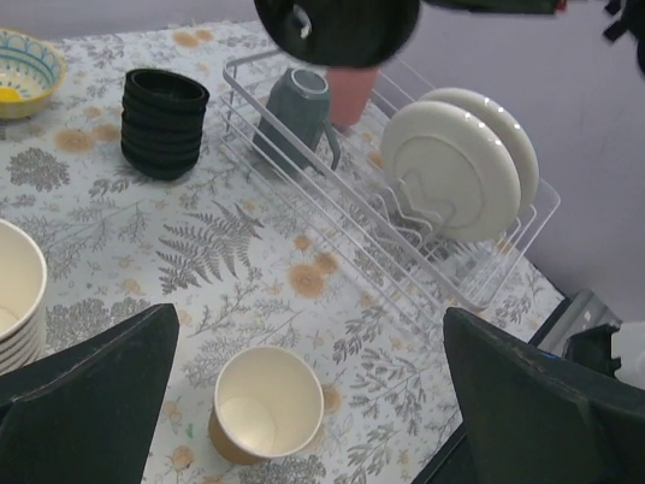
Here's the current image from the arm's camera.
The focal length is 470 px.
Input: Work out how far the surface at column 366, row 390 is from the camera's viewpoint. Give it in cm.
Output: roughly 50.2 centimetres
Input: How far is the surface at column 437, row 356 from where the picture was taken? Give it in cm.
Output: roughly 56.8 centimetres
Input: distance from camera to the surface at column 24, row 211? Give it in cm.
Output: roughly 46.7 centimetres
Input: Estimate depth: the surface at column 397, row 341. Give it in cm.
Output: roughly 55.7 centimetres
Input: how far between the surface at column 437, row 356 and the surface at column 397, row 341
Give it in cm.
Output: roughly 5.5 centimetres
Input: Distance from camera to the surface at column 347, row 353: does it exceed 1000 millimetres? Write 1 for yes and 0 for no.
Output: 0
